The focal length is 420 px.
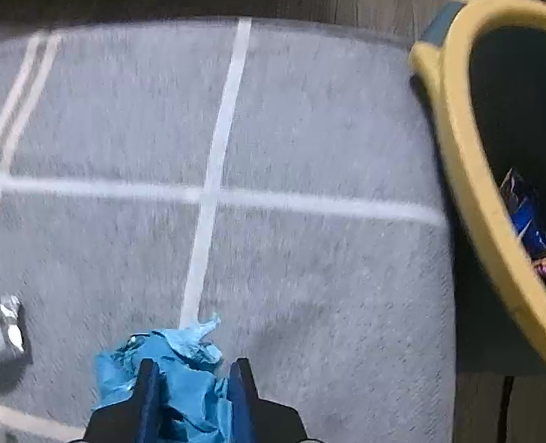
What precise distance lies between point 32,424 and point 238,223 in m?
0.132

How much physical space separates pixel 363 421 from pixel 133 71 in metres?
0.209

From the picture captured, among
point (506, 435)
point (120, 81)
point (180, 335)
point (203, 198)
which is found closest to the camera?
point (180, 335)

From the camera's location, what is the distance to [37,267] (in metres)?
0.174

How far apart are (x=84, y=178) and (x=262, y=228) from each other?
0.297 ft

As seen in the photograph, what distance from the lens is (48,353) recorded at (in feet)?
0.524

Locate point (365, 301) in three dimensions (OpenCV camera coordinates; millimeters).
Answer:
(40, 33, 173)

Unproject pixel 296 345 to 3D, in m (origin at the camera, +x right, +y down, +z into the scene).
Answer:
(0.010, 0.050, 0.166)

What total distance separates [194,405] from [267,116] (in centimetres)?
14.2

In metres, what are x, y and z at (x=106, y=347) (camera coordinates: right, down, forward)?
(-0.070, 0.053, 0.163)

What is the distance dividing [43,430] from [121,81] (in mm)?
183

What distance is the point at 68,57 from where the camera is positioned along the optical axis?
0.711ft

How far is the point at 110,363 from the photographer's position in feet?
0.448

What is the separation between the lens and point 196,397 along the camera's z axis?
0.115 metres

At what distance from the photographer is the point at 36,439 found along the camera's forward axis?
14.4 cm

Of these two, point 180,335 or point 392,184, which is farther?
point 392,184

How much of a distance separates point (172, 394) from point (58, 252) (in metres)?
0.102

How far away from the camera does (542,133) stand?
0.316 m

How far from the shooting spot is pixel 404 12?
1.897 ft

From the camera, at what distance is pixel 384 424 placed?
15.4cm

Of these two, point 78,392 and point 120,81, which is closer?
point 78,392

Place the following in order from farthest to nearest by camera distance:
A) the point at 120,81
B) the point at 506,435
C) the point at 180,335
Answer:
the point at 506,435 > the point at 120,81 > the point at 180,335

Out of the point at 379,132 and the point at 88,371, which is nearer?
the point at 88,371
